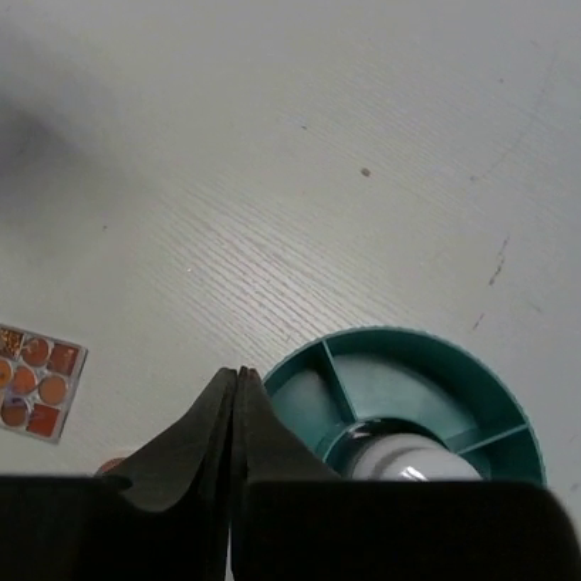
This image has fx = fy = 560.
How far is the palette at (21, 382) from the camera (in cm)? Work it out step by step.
Real size: about 6.6 cm
Edges: (7, 429), (36, 334)
Size in pixels = sqrt((36 - 7)^2 + (429 - 334)^2) = 99 px
Depth = focal length * real size / size in pixels = 560 * 6.6 / 99 = 37.3 cm
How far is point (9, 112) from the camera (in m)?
0.42
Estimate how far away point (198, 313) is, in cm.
37.6
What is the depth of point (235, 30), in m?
0.42
